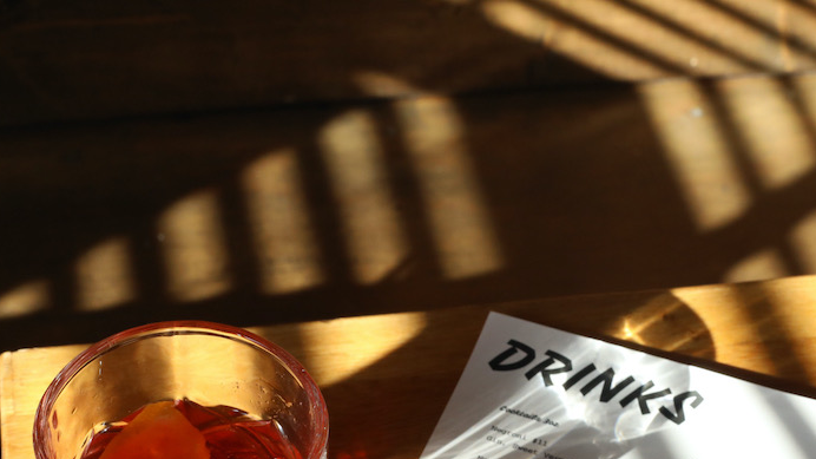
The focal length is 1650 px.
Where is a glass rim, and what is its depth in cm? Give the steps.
Location: (181, 330)
Edges: (33, 437), (328, 421)
Size in pixels = sqrt((328 - 33)^2 + (437 - 421)^2) = 295 px
Real size ≈ 8.2 cm
Distance from the camera = focal length * real size / size in pixels = 1650 * 8.2 / 295 = 45.9 cm
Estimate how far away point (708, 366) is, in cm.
56.6
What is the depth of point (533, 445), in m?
0.55
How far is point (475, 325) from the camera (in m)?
0.57
